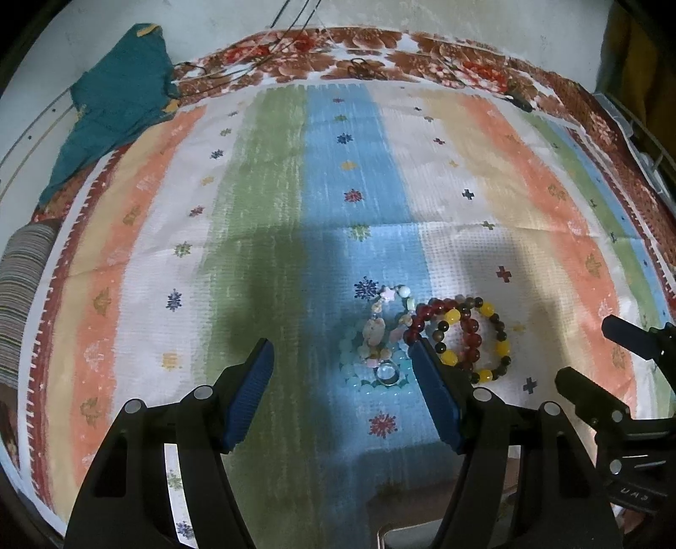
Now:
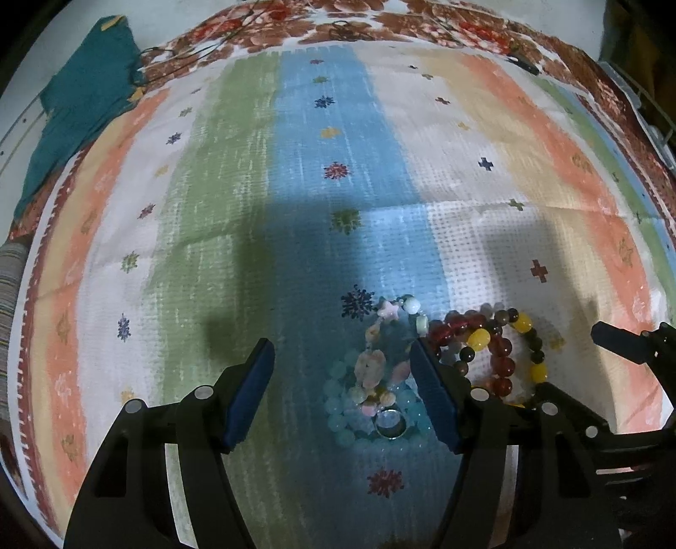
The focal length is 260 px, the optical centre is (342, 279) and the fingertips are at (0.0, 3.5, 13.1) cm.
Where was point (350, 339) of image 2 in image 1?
[360, 313]
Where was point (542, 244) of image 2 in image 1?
[508, 255]
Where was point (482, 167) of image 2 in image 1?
[464, 196]
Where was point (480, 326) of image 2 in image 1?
[453, 308]
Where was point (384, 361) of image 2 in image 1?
[384, 326]
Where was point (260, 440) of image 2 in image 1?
[289, 383]
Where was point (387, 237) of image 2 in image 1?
[388, 245]
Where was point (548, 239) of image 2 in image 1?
[513, 251]
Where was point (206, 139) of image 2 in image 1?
[246, 159]
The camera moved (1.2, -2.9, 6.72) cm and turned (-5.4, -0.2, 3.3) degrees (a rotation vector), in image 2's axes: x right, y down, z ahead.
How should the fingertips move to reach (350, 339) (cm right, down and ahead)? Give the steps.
Same point in image 1: (360, 313)
Lens distortion: small
With the camera's turn undone = (360, 313) rotated by (5.4, 0.2, -3.3) degrees = (362, 287)
Shift in y = 287 - 339 = -52 px
Pixels from centre = 287 - 279 = 8 px
Depth = (focal length × move down - pixels from centre × move ahead) / shift = (260 × (-2.9) - 8 × 6.72) / (-52) = (-754 - 53.76) / (-52) = -807.76 / (-52) = 15.5 cm
Right of the camera = (x - centre x) × depth / focal length = (350 - 342) × 15.5 / 260 = 0.5 cm
Down from the camera = (y - centre y) × depth / focal length = (339 - 279) × 15.5 / 260 = 3.6 cm
From the fingertips = (right, down, depth) - fingertips = (0.5, 3.6, 15.5) - (0.0, 3.5, 13.1) = (0.5, 0.1, 2.4) cm
Between the fingers? no
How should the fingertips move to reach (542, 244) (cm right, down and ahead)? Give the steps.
Same point in image 1: (508, 255)
Lens distortion: too large to triangulate
Depth ≈ 16.5 cm
Right of the camera ≈ 16.3 cm
Down from the camera ≈ -2.8 cm
From the fingertips = (right, down, depth) - fingertips = (16.3, -2.8, 16.5) - (0.0, 3.5, 13.1) = (16.3, -6.3, 3.4) cm
Between the fingers? no
